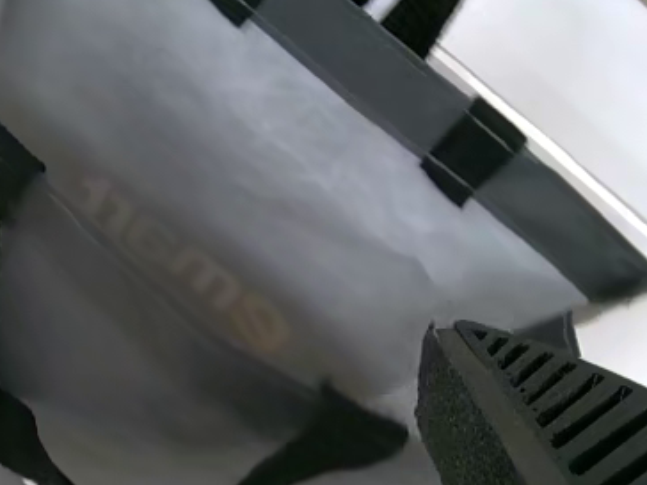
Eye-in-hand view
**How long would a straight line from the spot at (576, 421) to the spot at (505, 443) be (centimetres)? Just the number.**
1.0

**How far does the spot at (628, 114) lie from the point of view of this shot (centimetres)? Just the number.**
45.3

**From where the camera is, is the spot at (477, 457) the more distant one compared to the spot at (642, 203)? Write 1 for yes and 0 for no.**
0

